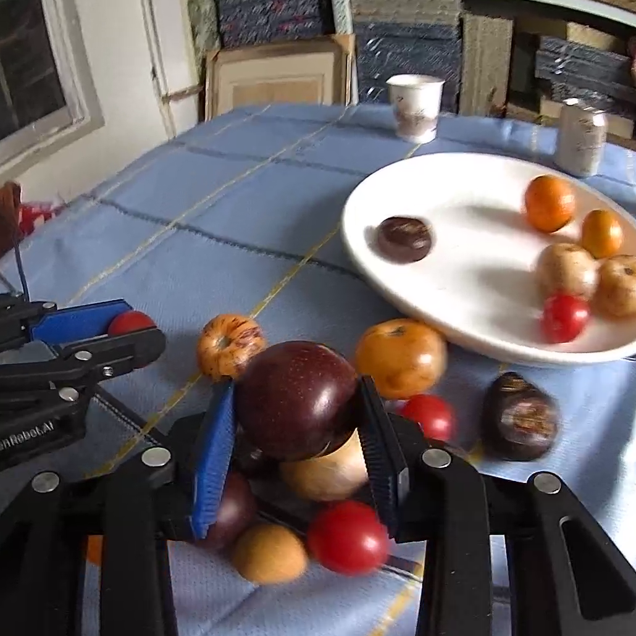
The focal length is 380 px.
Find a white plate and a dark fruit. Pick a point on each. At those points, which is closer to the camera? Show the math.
White plate: pixel (472, 288), depth ≈ 23.4 cm
Dark fruit: pixel (294, 391), depth ≈ 10.6 cm
Comparison: 10.6 < 23.4
Answer: dark fruit
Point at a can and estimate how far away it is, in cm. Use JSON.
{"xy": [581, 129], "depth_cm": 33.0}
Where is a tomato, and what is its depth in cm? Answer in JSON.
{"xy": [349, 539], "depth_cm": 11.7}
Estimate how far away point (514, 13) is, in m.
0.90
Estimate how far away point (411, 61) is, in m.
1.13
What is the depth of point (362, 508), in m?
0.13
